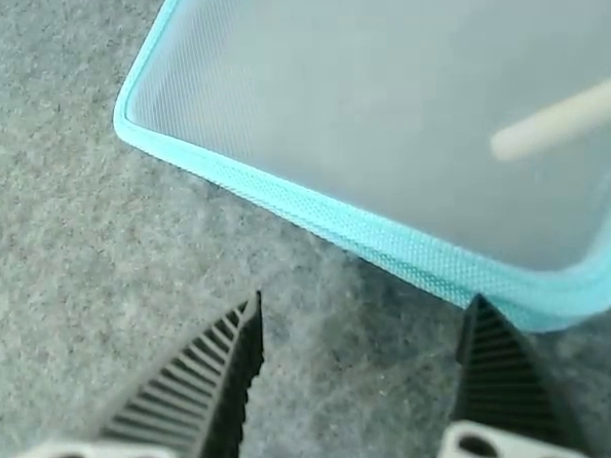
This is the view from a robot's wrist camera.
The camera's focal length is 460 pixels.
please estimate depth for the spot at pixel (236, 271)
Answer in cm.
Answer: Estimated at 16.9 centimeters.
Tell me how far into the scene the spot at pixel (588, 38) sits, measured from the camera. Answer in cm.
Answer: It's roughly 14.3 centimeters from the lens.
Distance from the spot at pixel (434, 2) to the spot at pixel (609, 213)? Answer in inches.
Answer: They're about 3.7 inches apart.
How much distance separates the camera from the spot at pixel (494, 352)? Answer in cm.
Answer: It's roughly 9.4 centimeters from the lens.
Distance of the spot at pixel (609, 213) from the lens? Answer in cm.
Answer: The depth is 12.9 centimeters.
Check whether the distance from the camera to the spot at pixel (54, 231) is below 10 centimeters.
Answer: nope
